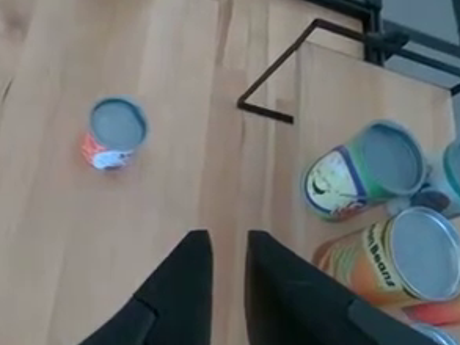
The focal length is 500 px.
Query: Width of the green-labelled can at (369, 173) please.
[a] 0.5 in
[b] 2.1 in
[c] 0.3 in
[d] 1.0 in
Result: b
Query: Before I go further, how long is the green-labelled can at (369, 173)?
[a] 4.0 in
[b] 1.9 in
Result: a
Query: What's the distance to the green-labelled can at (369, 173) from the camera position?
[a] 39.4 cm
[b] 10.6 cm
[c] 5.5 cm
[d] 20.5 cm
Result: a
